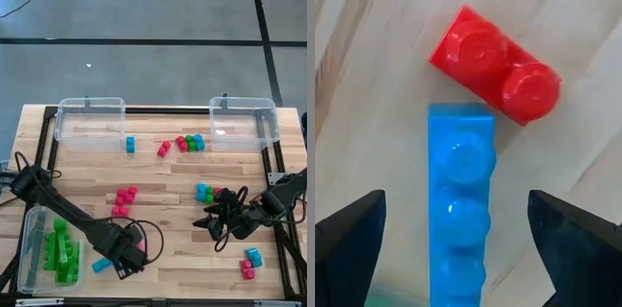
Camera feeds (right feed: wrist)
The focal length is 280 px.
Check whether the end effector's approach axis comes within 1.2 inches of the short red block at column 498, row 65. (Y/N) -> N.
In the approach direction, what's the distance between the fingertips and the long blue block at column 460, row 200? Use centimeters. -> 1.5 centimeters.
